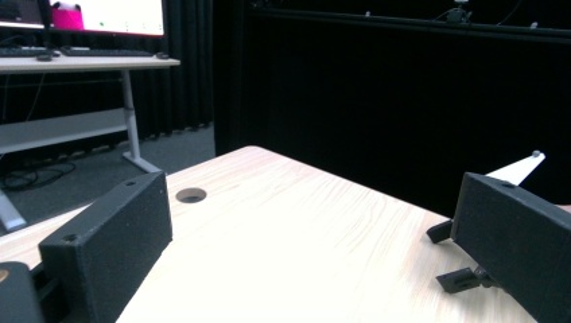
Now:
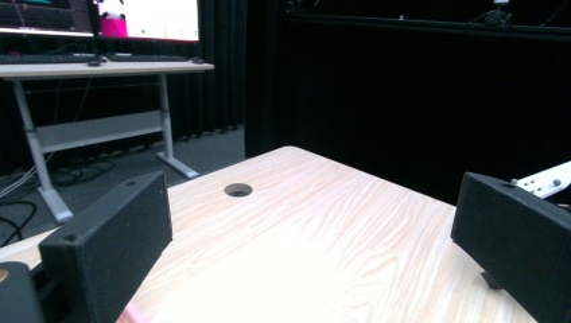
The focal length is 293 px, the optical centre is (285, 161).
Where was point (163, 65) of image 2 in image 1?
[124, 60]
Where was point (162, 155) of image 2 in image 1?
[128, 155]
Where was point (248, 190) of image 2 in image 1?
[202, 195]
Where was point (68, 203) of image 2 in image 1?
[20, 210]
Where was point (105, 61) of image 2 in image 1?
[58, 55]
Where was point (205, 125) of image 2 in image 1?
[174, 123]
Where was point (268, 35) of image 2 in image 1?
[236, 30]
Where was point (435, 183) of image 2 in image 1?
[403, 179]
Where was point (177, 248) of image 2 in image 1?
hidden
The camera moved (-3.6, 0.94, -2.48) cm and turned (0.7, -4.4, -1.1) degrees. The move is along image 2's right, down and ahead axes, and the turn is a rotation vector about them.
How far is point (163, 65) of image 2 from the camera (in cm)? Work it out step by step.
In image 1: (124, 60)
Lens distortion: small
With the camera's turn undone = (124, 60) rotated by (-0.7, 4.4, 1.1) degrees = (155, 65)
Disparity in x = 155 - 163 = -8 px, too small to triangulate
Estimated depth: about 165.7 cm
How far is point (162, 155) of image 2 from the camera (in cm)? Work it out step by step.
In image 1: (128, 155)
Lens distortion: small
With the camera's turn undone = (128, 155) rotated by (-0.7, 4.4, 1.1) degrees = (156, 156)
Disparity in x = 156 - 162 = -6 px, too small to triangulate
Estimated depth: about 224.4 cm
